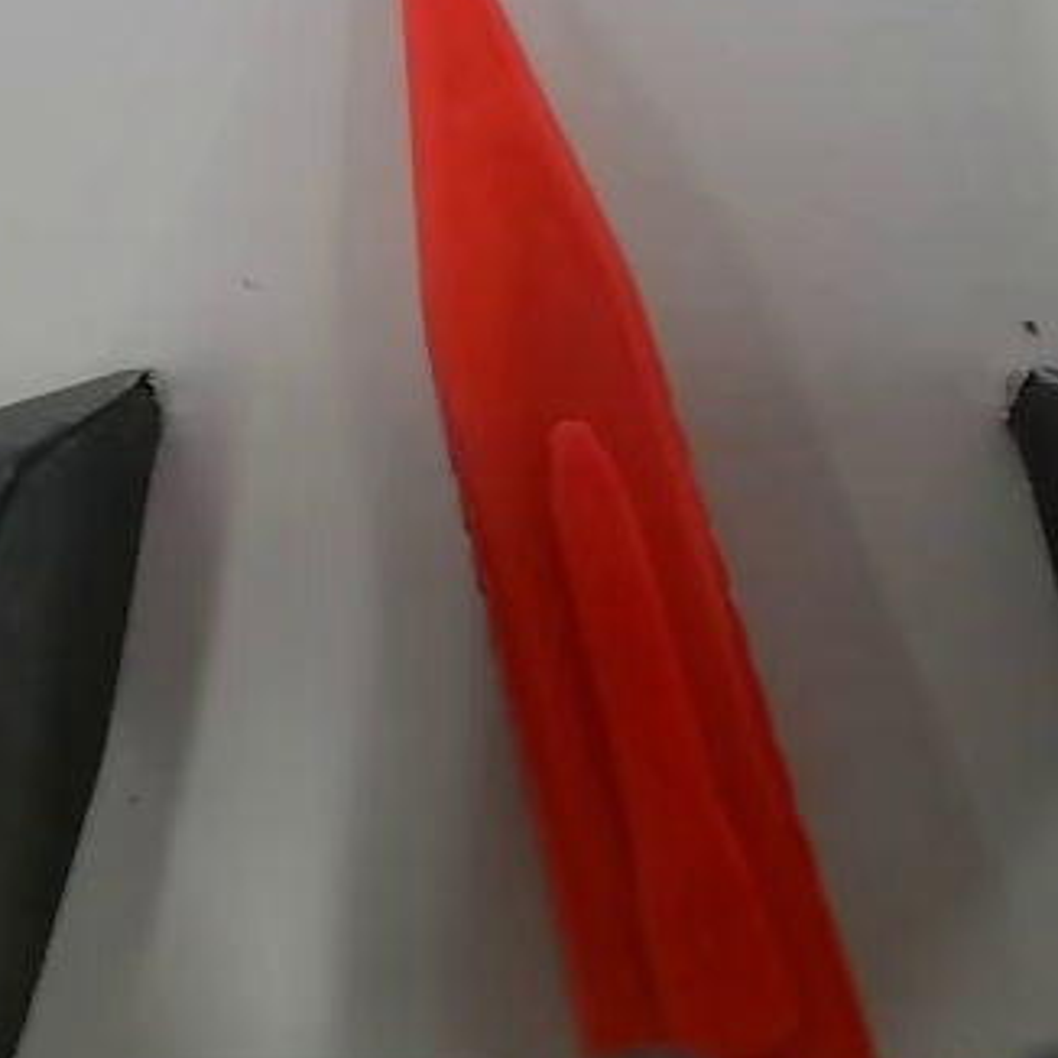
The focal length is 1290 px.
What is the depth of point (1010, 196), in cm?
10.8
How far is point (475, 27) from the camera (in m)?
0.109
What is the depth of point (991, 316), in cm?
10.3
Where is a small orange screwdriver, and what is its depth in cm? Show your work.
Location: (556, 507)
Endpoints: (455, 474), (675, 419)
Size in the image = sqrt((675 - 455)^2 + (474 - 419)^2) = 227 px
Actual size: about 1.7 cm
Distance from the camera = focal length * actual size / size in the image = 1290 * 1.7 / 227 = 9.7 cm
